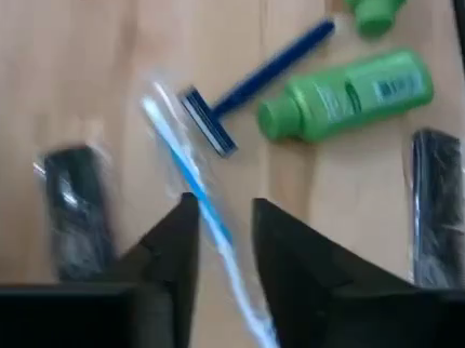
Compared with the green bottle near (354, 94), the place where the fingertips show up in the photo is lower.
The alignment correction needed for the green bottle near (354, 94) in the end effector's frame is 7.8 cm to the right and 2.3 cm up.
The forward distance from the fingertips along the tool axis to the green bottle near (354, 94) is 9.3 cm.
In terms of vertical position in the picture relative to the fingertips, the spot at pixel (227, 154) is further up.
